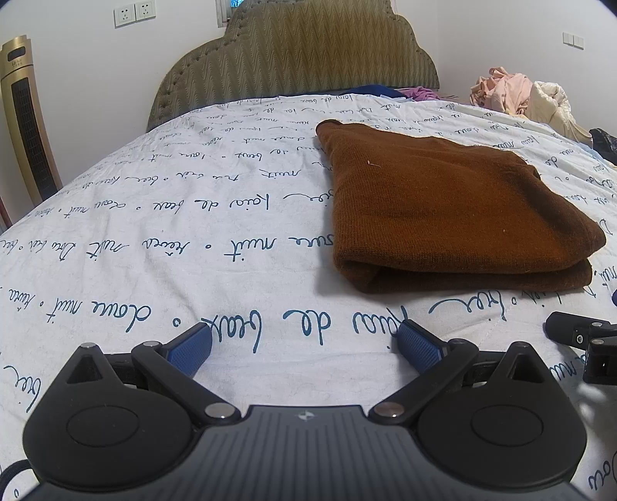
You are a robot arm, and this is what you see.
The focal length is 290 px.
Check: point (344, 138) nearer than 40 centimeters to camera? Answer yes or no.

yes

